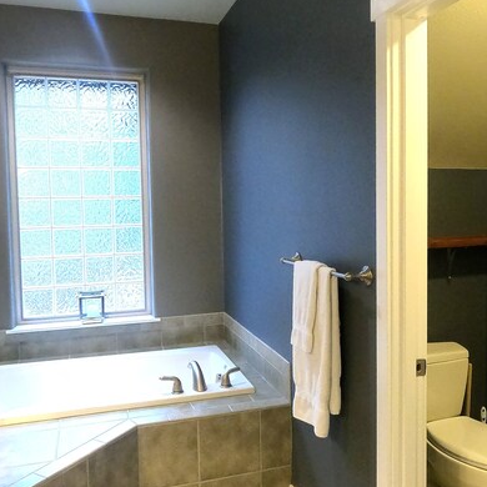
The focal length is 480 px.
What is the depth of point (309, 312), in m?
1.88
